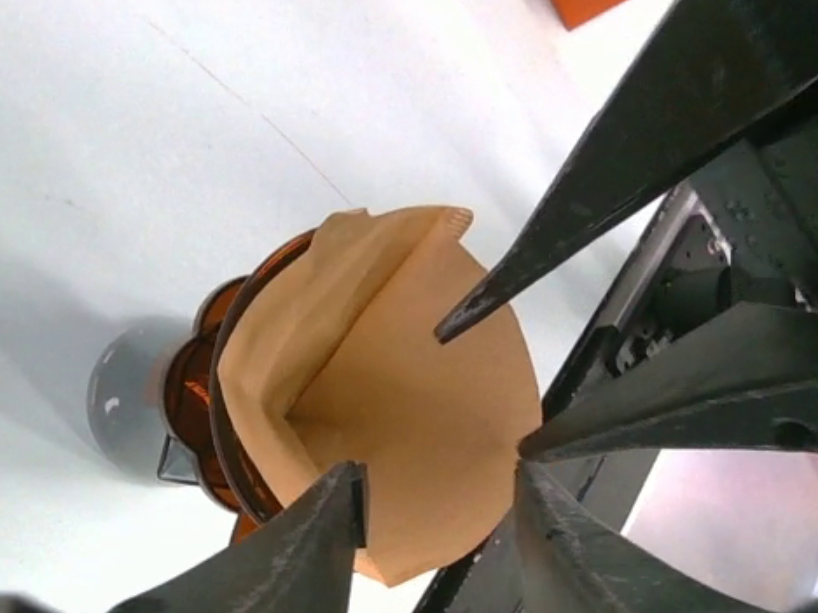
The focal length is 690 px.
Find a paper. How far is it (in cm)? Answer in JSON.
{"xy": [338, 372], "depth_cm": 24.6}
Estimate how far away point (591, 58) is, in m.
0.579
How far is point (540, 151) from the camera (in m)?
0.541
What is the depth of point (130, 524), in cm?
35.5
